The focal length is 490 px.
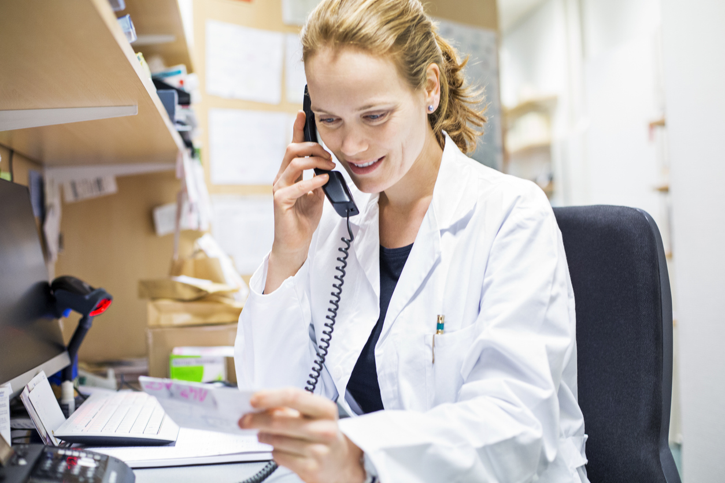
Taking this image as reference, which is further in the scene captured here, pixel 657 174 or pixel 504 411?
pixel 657 174

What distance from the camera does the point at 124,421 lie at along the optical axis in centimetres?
85

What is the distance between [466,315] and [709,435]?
2.92ft

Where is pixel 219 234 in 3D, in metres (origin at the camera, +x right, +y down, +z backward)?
(-0.54, -0.03, -1.86)

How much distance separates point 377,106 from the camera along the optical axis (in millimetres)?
794

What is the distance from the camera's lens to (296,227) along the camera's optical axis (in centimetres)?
97

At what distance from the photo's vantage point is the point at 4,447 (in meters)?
0.56

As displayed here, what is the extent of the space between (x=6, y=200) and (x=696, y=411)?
65.3 inches

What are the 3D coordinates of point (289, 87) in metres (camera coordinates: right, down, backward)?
(-0.29, -0.62, -1.98)

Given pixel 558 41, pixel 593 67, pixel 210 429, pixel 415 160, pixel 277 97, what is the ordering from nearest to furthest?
1. pixel 210 429
2. pixel 415 160
3. pixel 277 97
4. pixel 593 67
5. pixel 558 41

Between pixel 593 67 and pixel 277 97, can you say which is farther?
pixel 593 67

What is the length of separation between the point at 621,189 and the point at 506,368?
2.86 m

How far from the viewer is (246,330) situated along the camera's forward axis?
3.23ft

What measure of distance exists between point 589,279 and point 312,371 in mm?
547

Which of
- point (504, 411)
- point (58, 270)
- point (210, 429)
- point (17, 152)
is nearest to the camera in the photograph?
point (210, 429)

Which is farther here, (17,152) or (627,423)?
(17,152)

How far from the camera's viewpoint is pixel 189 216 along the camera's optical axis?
1.54 m

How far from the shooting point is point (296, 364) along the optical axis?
982mm

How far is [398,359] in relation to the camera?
0.82m

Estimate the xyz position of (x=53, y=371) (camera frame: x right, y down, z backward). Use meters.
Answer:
(-0.62, 0.26, -0.98)

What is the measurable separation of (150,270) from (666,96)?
5.38 feet

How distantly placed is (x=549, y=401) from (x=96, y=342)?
1472 mm

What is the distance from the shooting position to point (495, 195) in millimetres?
850
